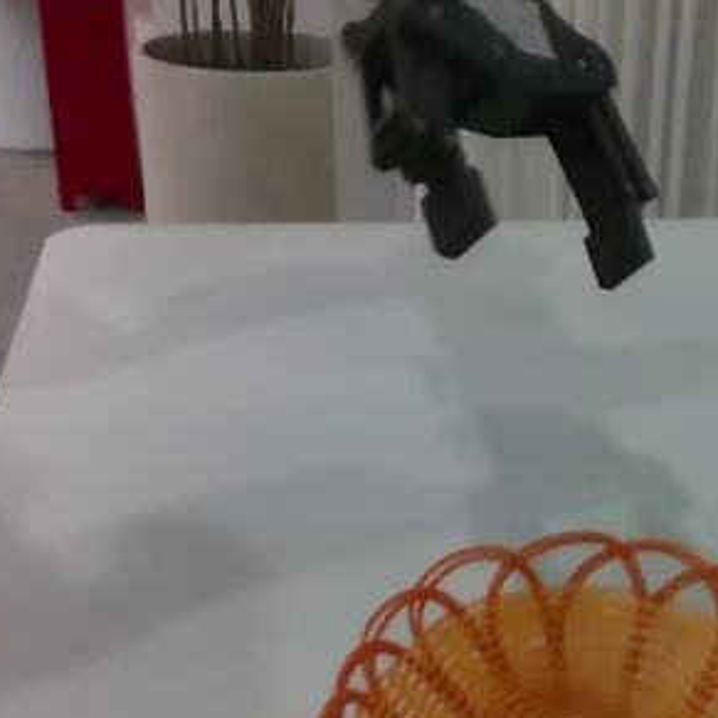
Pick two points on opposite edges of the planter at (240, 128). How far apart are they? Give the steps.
Physical size: about 29.6 cm
Edges: (141, 128), (331, 128)
Size in the image = 331 - 141 = 190 px
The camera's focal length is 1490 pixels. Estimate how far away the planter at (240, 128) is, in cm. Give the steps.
Distance from the camera = focal length * physical size / size in the image = 1490 * 29.6 / 190 = 232.1 cm
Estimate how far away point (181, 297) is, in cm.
74.2
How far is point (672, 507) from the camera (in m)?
0.56
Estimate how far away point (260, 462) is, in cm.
58.0
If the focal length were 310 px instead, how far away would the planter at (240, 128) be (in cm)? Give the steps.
Distance from the camera = focal length * physical size / size in the image = 310 * 29.6 / 190 = 48.3 cm
